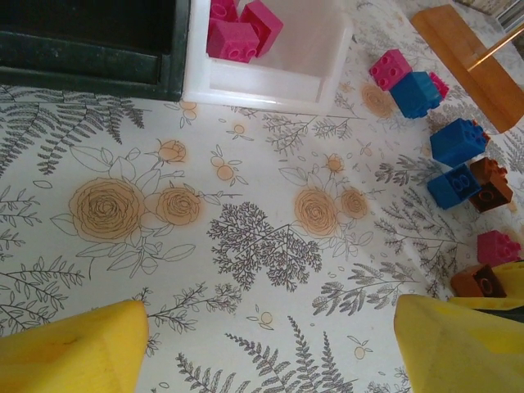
Q1. If someone who confuses left with right were asked to point at the object on the right here, which would they point at, the pink brick seen at [497, 250] or the pink lego seen at [391, 67]? Return JSON.
A1. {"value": "the pink lego"}

Q2. Sliding the blue lego seen at [415, 94] straight sideways in the image until it meets the pink brick seen at [497, 250], which direction would it travel: right or left? Return JSON.
A2. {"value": "right"}

Q3. After flipping this image so top swaps with bottom, is the pink lego seen at [391, 67] on the right or left? Return JSON.
A3. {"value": "right"}

